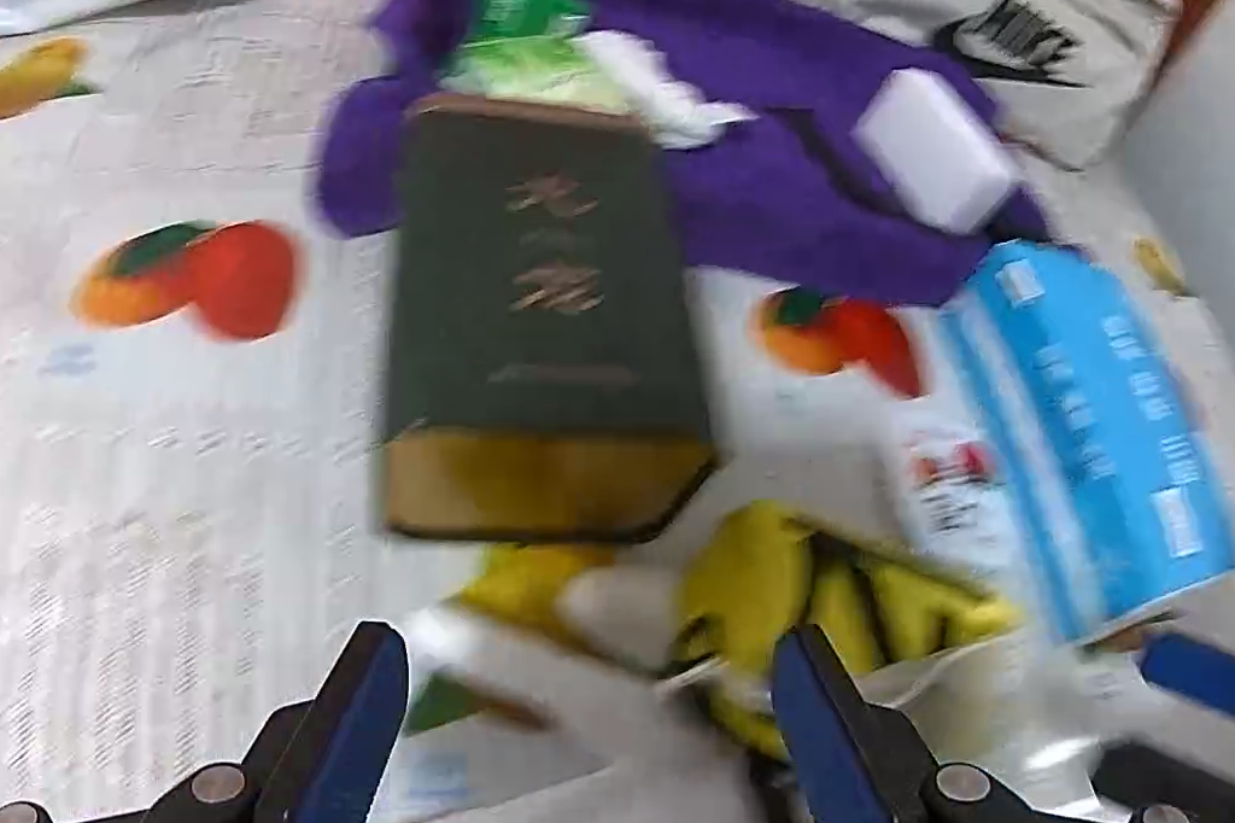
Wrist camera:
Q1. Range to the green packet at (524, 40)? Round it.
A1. 28 cm

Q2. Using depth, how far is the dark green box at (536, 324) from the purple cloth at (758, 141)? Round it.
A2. 23 cm

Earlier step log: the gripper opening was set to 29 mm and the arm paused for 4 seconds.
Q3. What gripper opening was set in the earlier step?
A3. The gripper opening was set to 29 mm.

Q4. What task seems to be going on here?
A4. The robot seems to be picking up or sorting assorted items on a fruit-patterned cloth, though the exact goal isn't clear.

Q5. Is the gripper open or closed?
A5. The gripper is open, with its two fingers spread well apart.

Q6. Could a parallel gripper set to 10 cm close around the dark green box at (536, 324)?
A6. yes

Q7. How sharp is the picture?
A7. Blurry, with motion blur.

